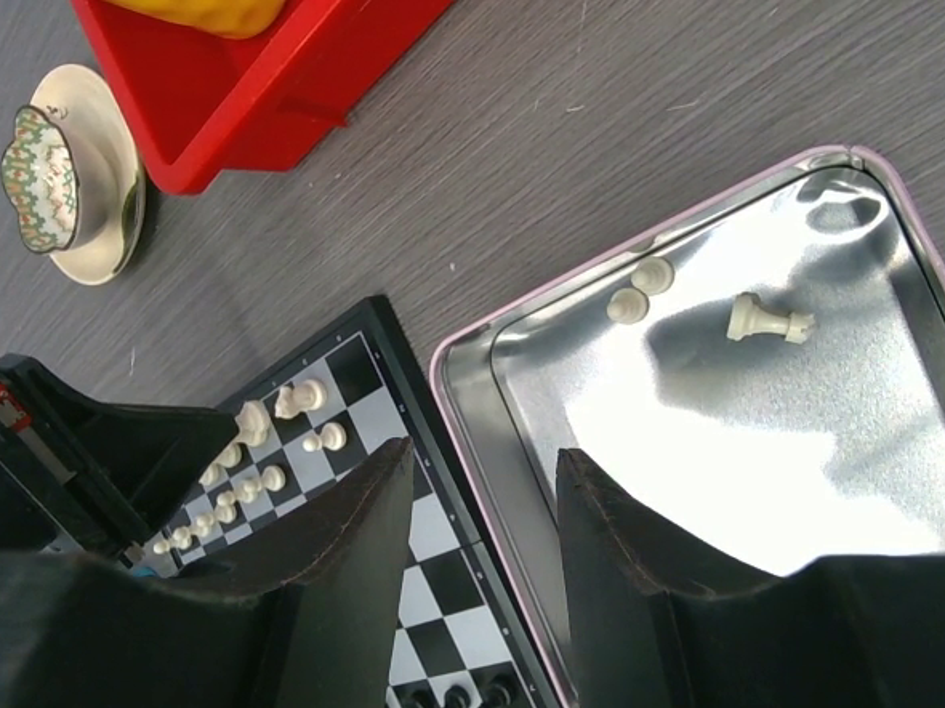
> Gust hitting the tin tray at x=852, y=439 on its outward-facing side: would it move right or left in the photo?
Left
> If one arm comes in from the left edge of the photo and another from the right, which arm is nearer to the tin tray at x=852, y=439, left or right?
Right
